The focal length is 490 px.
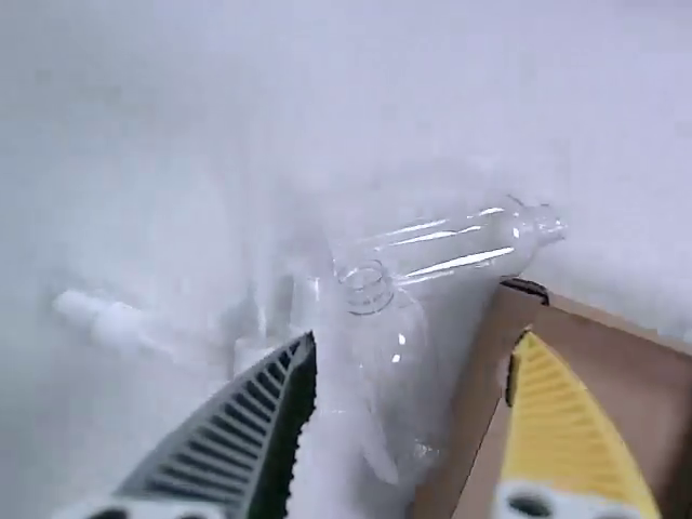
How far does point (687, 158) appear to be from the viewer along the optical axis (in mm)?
266

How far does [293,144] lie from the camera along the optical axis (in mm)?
239

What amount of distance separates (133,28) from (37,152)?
73mm

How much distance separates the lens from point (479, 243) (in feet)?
0.83

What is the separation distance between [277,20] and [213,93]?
0.05m

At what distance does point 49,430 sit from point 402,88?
0.783ft

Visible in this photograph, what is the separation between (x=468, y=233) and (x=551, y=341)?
7.5 centimetres

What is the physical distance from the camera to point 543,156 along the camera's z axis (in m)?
0.25

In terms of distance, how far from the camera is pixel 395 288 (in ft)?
0.81

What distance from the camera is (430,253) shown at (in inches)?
9.81

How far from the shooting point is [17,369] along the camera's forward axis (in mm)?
230

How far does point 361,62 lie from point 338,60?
11mm

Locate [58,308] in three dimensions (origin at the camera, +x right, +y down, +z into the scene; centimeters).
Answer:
(-13.5, 2.3, 23.0)

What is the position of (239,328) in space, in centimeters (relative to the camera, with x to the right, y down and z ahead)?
(-5.3, 3.3, 24.0)

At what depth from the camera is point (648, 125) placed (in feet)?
0.86

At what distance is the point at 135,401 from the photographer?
23.7 centimetres

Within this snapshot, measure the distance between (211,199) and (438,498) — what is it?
184 millimetres

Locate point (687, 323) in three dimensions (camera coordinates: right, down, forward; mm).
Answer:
(190, 35, 272)
